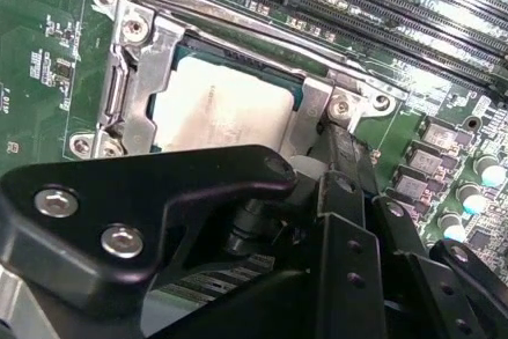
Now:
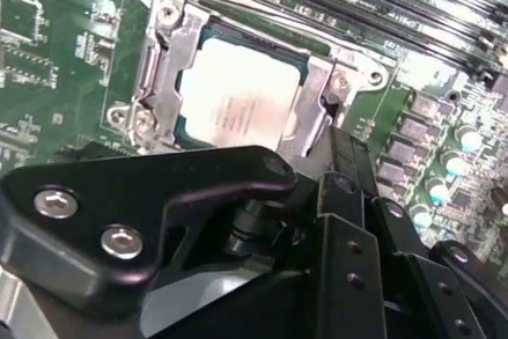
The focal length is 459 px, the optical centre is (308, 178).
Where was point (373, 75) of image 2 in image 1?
[378, 99]
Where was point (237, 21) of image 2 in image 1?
[218, 36]
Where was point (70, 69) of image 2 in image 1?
[24, 92]
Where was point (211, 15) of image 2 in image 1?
[186, 29]
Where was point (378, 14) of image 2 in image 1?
[386, 28]
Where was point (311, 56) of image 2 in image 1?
[307, 77]
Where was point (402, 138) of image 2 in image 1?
[412, 170]
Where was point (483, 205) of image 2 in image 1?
[504, 245]
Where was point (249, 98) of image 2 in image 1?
[234, 126]
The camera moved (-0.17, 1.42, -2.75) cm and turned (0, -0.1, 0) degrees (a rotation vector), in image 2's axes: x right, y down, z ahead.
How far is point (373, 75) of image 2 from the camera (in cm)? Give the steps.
Same point in image 1: (378, 99)
Lens distortion: small
Corrected for the turn = (378, 99) rotated by (0, 0.1, 0) degrees = (379, 99)
Disparity in y = 99 - 75 = 24 px
Pixels from centre = 99 - 178 = -79 px
Depth = (focal length * move down - pixels from centre * move ahead) / disparity = (459 * 1.42 - (-79) * (-2.75)) / 24 = (651.78 - 217.25) / 24 = 434.53 / 24 = 18.1 cm
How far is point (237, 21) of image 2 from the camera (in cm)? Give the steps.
Same point in image 1: (218, 36)
Lens distortion: small
Corrected for the turn = (218, 36) rotated by (0, 0.1, 0) degrees = (219, 36)
Disparity in x = 219 - 237 = -18 px
Pixels from centre = 219 - 308 = -89 px
Depth = (focal length * move right - pixels from centre * move ahead) / disparity = (459 * (-0.17) - (-89) * (-2.75)) / (-18) = (-78.03 - 244.75) / (-18) = -322.78 / (-18) = 17.9 cm
